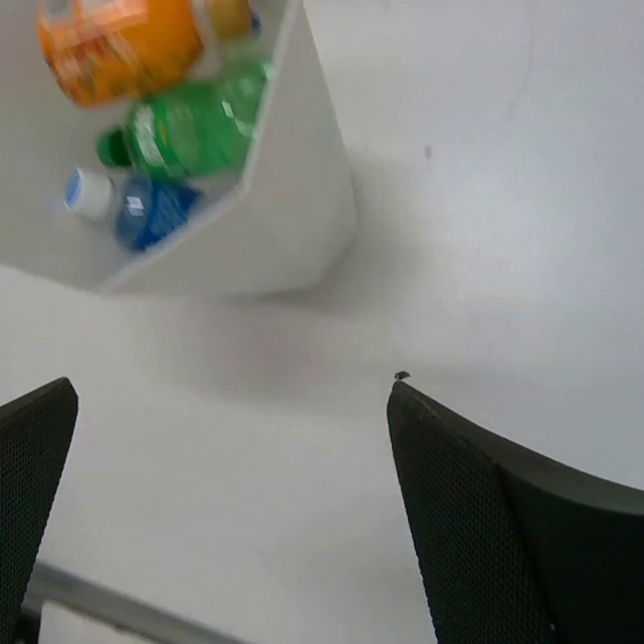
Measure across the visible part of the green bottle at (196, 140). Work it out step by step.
True size ≈ 5.4 cm
Edge pixels: (175, 88), (210, 174)
Size in the image = √((210 - 175)² + (174 - 88)²) = 93 px
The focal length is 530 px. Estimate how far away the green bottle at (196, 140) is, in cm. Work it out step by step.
Distance from the camera = focal length × true size / size in the image = 530 × 5.4 / 93 = 30.8 cm
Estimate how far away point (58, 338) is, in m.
0.616
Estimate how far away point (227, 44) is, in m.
0.304
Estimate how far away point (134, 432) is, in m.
0.568
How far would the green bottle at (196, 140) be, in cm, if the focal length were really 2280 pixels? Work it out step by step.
Distance from the camera = focal length × true size / size in the image = 2280 × 5.4 / 93 = 132.4 cm
